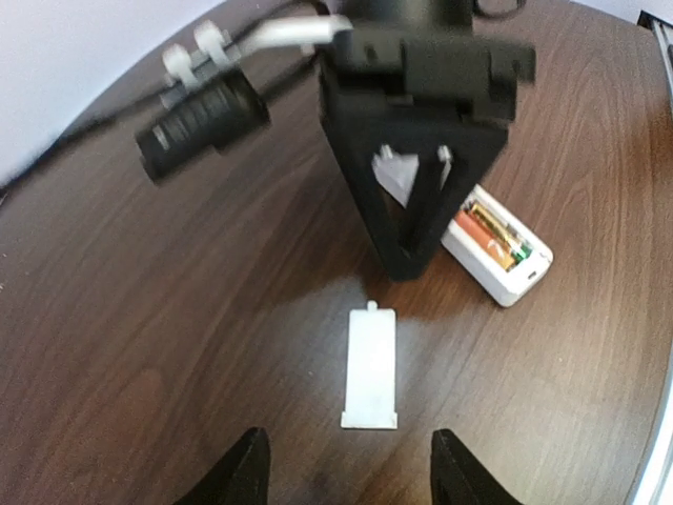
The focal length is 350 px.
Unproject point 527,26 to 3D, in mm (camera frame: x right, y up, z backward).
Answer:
(214, 278, -314)

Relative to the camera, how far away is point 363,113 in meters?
0.107

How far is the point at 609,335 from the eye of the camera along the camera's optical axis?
0.156 m

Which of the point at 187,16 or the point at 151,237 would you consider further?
the point at 187,16

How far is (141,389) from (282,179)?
6.71 inches

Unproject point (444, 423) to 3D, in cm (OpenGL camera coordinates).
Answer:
(4.7, -7.7, -15.4)

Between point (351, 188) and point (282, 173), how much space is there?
0.429ft

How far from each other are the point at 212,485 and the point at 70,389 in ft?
0.713

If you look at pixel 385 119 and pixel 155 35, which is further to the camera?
pixel 155 35

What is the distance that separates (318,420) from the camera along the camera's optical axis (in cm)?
16.4

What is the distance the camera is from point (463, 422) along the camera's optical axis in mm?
152

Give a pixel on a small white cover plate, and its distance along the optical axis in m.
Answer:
(369, 368), 0.172 m

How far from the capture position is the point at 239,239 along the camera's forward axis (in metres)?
0.224

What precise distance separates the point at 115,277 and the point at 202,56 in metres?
0.196

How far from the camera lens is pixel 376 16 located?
0.100 metres

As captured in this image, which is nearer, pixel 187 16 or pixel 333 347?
pixel 333 347

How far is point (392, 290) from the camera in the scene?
19.1cm

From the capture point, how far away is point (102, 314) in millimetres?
216

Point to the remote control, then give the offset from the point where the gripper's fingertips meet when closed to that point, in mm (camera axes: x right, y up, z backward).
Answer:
(504, 265), offset (79, 52, -73)
